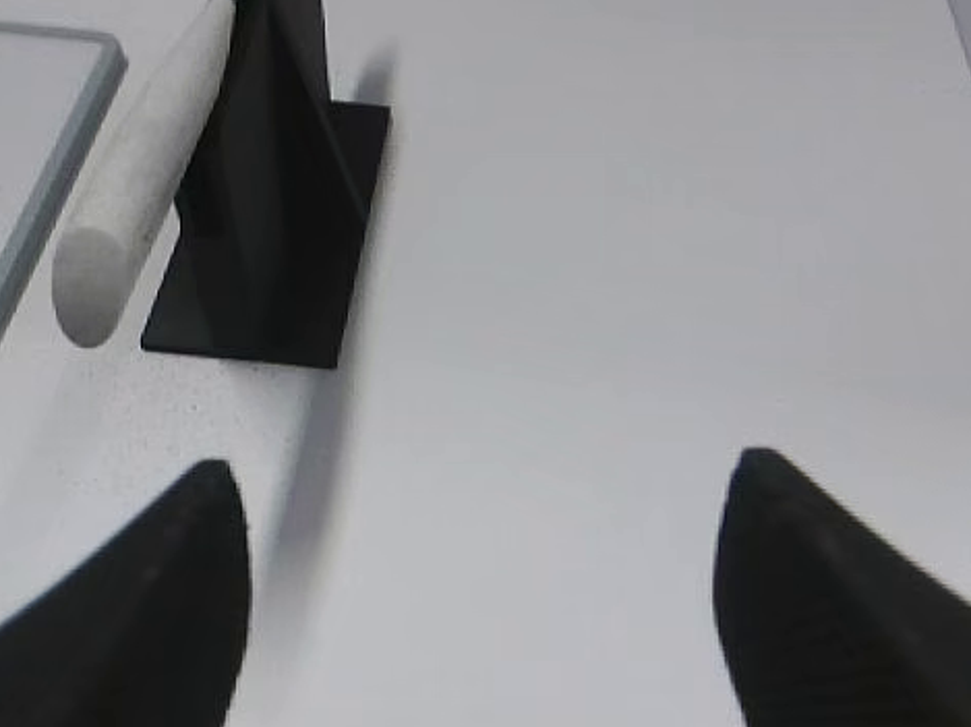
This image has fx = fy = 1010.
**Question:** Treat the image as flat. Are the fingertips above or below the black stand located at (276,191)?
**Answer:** below

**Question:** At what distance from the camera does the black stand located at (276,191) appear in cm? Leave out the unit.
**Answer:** 39

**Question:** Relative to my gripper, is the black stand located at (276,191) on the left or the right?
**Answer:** left

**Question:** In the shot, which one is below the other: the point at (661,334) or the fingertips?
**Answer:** the fingertips

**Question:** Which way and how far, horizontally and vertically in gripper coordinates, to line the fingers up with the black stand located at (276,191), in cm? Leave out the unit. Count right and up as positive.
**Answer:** (-8, -4)

